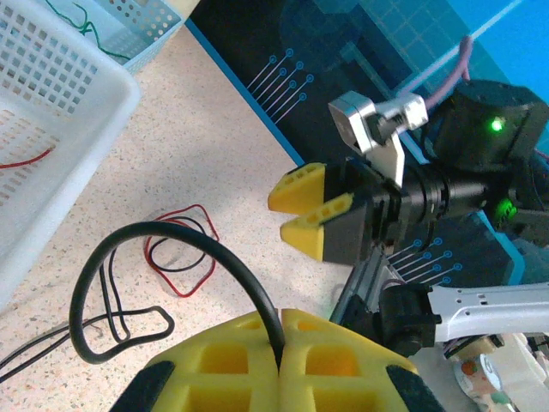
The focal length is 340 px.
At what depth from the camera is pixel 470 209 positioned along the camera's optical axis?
0.31 m

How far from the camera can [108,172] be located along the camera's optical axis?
0.41 m

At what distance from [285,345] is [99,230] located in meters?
0.35

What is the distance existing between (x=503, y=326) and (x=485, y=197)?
0.775 feet

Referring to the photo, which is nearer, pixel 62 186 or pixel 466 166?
pixel 62 186

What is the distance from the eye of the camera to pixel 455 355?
0.74 meters

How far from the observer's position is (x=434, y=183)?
295 mm

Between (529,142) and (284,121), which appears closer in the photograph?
(529,142)

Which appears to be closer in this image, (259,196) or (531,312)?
(531,312)

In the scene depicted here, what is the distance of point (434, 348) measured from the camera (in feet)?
2.41

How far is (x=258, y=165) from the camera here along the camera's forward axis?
65.1cm

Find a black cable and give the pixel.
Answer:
[172,234]

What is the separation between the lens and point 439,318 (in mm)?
436

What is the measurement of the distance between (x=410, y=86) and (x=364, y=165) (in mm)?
460

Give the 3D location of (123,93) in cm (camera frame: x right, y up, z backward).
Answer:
(-16.1, 11.8, -35.2)

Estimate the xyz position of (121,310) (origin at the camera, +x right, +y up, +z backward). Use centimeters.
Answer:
(-15.3, -10.5, -33.1)

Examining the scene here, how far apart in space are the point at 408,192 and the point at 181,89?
1.561 ft

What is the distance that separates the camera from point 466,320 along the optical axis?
1.427 ft
